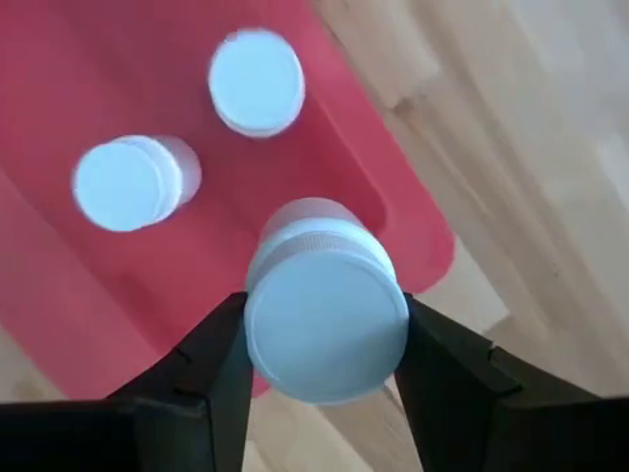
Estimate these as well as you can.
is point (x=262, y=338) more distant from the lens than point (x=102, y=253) no
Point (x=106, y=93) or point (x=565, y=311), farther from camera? For point (x=106, y=93) versus point (x=565, y=311), the deeper object is point (x=565, y=311).
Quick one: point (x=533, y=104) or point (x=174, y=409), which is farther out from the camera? Ranking point (x=174, y=409) and point (x=533, y=104) by depth, the farther comes out as point (x=533, y=104).
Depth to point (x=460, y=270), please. In this image, the depth of point (x=460, y=270) is roughly 25.9 cm.
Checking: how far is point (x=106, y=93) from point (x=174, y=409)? The estimated distance from point (x=174, y=409) to point (x=106, y=93) is 22.3 cm.
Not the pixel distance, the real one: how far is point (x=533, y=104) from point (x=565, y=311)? The estimated distance from point (x=565, y=311) to point (x=533, y=104) is 12.6 cm.
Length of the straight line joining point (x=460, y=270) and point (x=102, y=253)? Straight-line distance, point (x=460, y=270) to point (x=102, y=253): 21.3 cm.
